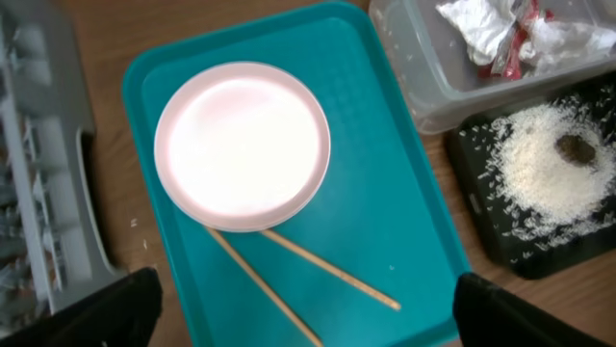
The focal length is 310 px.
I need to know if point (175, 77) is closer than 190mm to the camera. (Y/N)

N

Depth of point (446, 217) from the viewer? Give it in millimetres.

about 353mm

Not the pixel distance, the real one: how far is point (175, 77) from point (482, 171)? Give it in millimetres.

about 384mm

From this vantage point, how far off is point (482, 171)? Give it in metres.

about 0.378m

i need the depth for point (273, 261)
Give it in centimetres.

about 34.3cm

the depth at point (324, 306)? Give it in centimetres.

about 34.0cm

